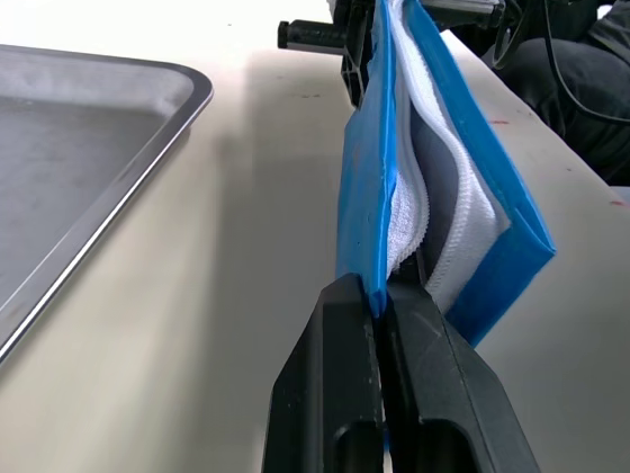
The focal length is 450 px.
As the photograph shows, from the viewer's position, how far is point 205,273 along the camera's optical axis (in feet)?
0.588

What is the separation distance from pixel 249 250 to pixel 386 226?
10.8cm

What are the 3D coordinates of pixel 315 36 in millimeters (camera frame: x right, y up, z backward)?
(0, 107, -238)

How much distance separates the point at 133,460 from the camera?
126 millimetres

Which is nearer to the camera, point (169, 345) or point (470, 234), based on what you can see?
point (470, 234)

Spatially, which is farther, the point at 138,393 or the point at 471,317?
the point at 138,393

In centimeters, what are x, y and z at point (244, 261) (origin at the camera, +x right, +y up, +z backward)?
(-2.9, -1.1, -18.4)

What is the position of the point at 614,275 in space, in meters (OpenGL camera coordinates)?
(0.130, -0.017, -0.186)

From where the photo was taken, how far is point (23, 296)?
14.8 centimetres

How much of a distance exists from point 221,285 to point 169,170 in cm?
9.4

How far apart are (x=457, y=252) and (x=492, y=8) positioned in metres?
0.190

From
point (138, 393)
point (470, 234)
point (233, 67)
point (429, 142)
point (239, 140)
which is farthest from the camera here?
point (233, 67)

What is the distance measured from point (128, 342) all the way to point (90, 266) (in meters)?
0.047

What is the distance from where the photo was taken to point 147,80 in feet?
0.954

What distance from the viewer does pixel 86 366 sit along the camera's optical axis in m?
0.148

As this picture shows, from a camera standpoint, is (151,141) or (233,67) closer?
(151,141)

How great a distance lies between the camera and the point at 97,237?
17.1 cm

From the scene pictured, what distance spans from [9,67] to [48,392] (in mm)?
263

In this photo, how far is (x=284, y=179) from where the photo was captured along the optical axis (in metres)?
0.231

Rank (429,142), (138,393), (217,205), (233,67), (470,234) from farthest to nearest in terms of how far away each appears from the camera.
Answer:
(233,67) → (217,205) → (138,393) → (429,142) → (470,234)

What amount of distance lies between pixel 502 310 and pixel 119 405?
118 millimetres

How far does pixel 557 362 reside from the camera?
0.495 feet

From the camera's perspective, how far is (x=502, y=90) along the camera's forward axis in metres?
0.343
